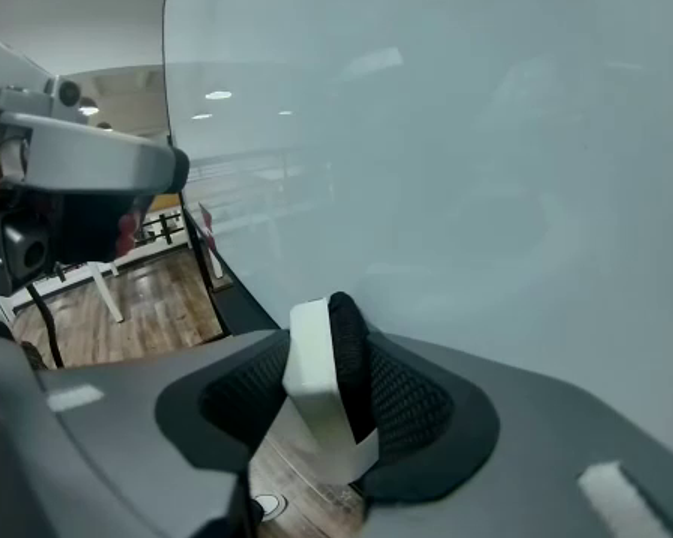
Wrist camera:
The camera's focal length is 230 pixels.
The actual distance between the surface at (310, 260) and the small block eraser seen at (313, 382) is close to 0.092 metres.
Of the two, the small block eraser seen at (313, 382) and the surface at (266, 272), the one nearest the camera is the small block eraser seen at (313, 382).
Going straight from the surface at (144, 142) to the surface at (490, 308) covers 0.160 metres.
